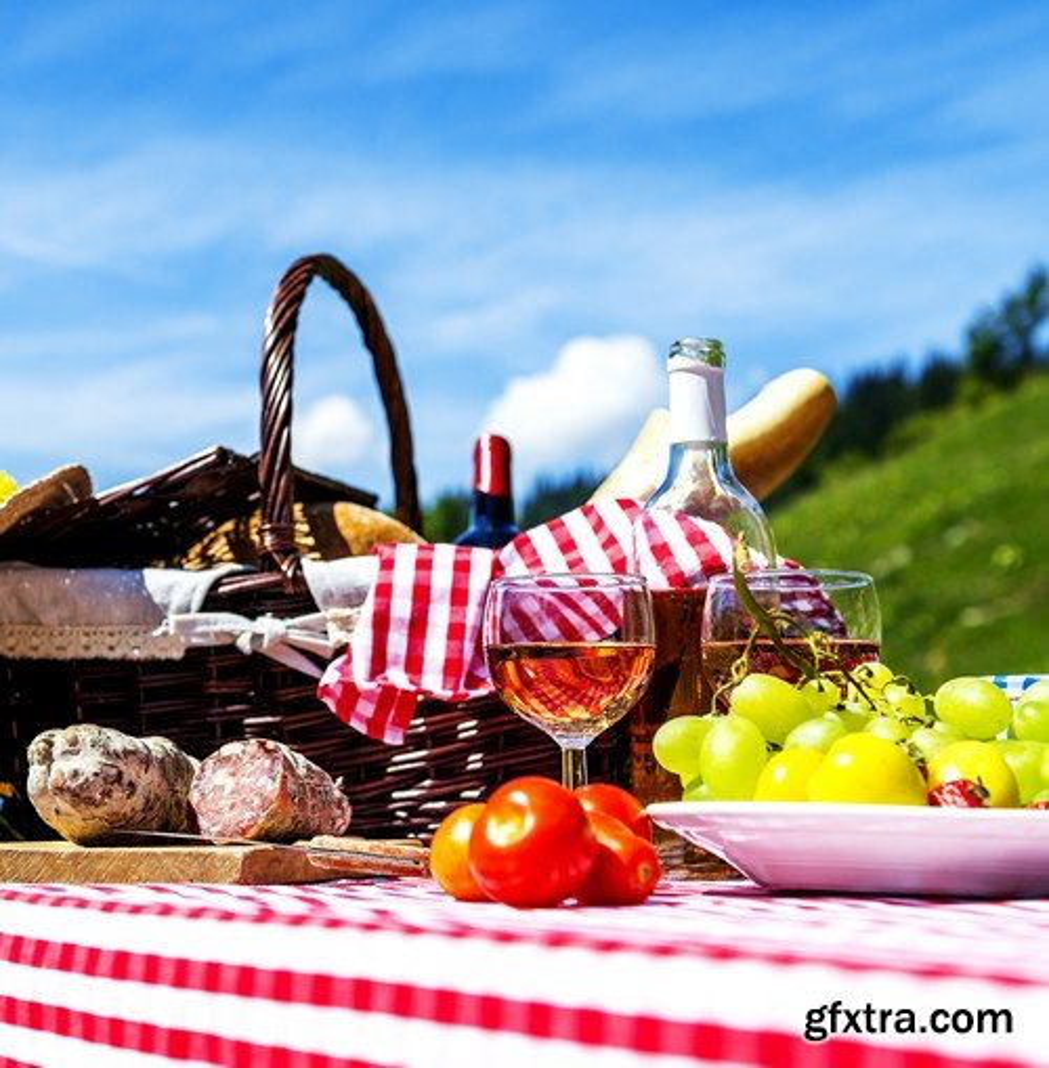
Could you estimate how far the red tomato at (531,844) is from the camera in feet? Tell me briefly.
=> About 3.7ft.
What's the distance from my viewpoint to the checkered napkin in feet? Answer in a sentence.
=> The checkered napkin sits about 5.2ft away.
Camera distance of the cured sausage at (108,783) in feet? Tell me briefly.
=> Roughly 4.5ft from the viewpoint.
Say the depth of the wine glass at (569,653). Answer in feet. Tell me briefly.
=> Roughly 4.2ft.
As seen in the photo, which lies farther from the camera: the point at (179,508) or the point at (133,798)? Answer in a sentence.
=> I'd go with the point at (179,508).
